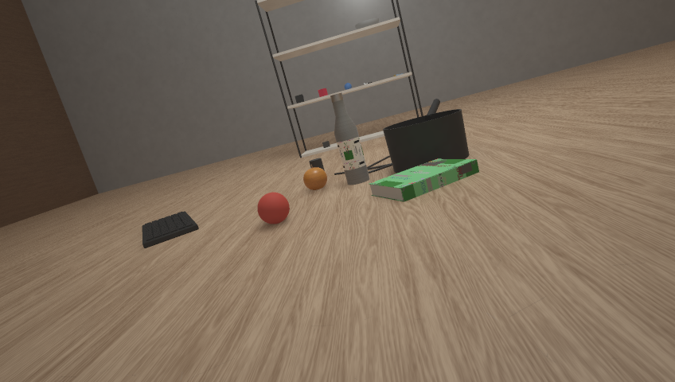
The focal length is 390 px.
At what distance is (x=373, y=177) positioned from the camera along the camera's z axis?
1033 millimetres

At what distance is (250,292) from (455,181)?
46.1 cm

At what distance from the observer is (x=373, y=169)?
111.4cm

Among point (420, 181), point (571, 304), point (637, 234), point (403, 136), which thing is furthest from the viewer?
point (403, 136)

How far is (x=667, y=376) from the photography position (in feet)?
0.748

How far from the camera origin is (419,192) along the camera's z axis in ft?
2.439

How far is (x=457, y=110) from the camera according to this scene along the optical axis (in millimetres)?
1011

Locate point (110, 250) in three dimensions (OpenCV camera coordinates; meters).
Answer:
(-0.592, 0.155, 1.028)

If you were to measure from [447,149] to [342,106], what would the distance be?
0.278m

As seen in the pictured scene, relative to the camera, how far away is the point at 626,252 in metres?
0.366

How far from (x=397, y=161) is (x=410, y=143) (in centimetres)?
6.7

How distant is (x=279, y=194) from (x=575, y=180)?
52.7 cm

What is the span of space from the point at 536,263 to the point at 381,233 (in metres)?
0.243

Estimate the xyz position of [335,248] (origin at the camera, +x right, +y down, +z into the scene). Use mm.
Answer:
(-3, 86, 585)

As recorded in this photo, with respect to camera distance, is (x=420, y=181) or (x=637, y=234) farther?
(x=420, y=181)

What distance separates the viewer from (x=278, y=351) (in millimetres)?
360

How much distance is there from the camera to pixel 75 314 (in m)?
0.607

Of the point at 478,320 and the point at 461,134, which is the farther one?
the point at 461,134

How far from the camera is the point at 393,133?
0.958 meters

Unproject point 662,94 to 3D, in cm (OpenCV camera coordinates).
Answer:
(90.4, -26.9, 109.7)

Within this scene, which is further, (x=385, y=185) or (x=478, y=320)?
(x=385, y=185)

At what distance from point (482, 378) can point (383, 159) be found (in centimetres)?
102.7

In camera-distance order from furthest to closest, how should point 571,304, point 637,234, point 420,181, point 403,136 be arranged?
point 403,136 → point 420,181 → point 637,234 → point 571,304
